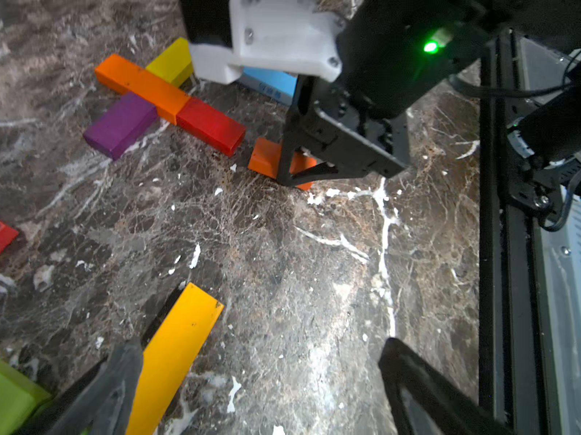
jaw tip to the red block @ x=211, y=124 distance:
190 millimetres
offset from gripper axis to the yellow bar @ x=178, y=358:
Left by 49 millimetres, down by 58 millimetres
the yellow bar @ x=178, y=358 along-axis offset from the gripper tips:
35 millimetres
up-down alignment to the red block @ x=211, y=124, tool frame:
Up by 52 millimetres
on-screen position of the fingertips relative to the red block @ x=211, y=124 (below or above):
Below
